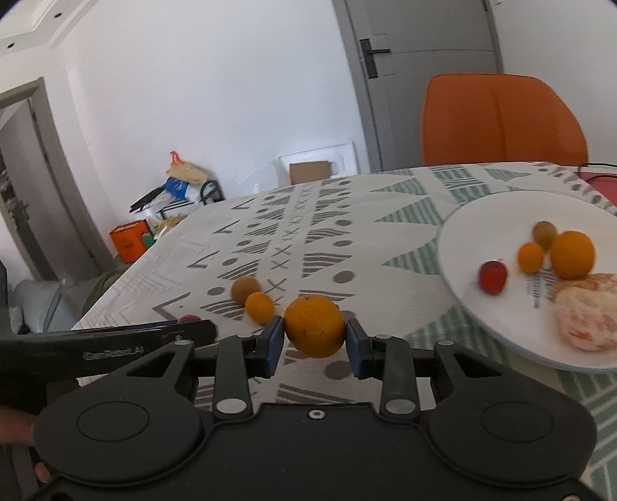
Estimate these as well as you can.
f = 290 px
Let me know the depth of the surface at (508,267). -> 19.5 centimeters
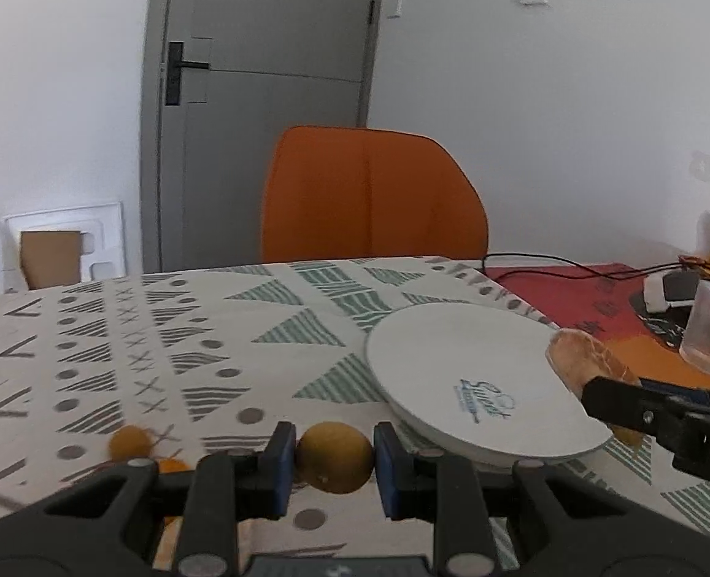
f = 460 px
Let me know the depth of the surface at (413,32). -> 144.6 centimeters
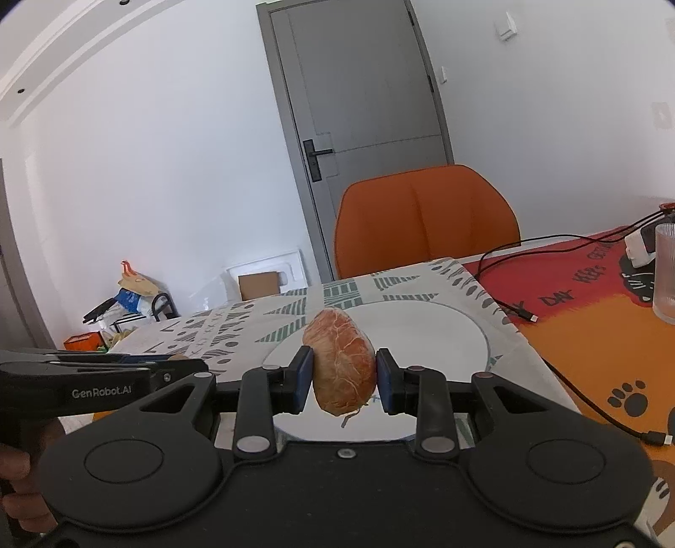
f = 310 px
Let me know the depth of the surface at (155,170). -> 157.2 centimeters
